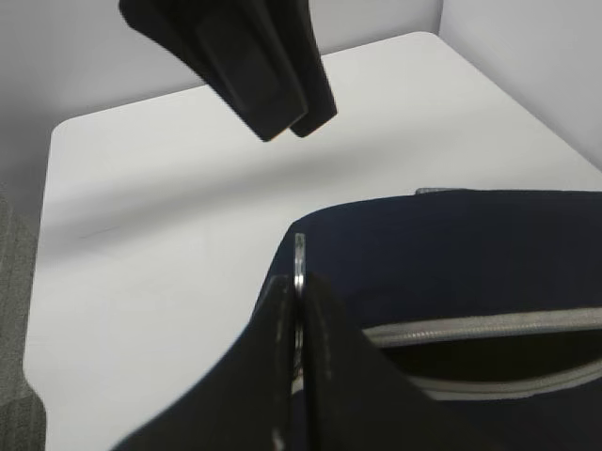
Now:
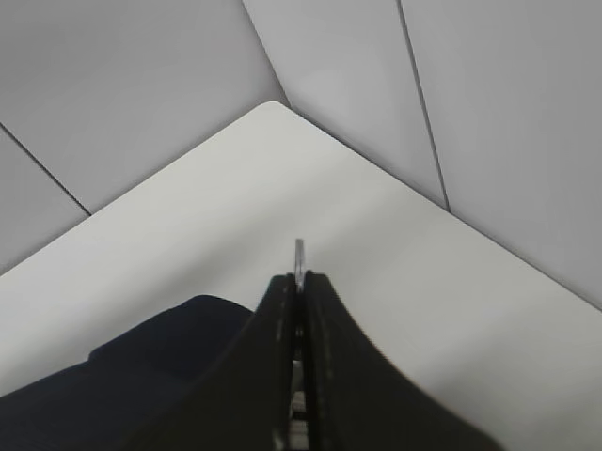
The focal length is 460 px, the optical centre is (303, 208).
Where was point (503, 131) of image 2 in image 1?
out of view
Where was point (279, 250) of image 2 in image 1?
[442, 170]
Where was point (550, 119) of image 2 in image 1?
out of view
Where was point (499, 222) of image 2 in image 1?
out of view
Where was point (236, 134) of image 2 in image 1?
[387, 56]
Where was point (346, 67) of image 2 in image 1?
[574, 31]
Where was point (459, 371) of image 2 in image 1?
out of view
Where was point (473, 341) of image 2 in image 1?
out of view
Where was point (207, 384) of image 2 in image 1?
on the gripper
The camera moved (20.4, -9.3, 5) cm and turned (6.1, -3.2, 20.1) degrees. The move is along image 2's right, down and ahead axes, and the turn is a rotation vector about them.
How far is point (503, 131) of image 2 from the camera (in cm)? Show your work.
In image 1: out of view, so can't triangulate
Estimated depth ≈ 29.8 cm
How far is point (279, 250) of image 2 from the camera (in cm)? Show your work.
In image 1: (442, 170)
Lens distortion: small
With the camera's turn undone = (442, 170) rotated by (-6.1, 3.2, -20.1) degrees = (455, 168)
Parallax in x = 455 - 279 = 176 px
Pixels from centre = 455 - 303 = 152 px
Depth = (focal length × move right - pixels from centre × move ahead) / parallax = (460 × 20.4 - 152 × 5) / 176 = (9384 - 760) / 176 = 8624 / 176 = 49.0 cm
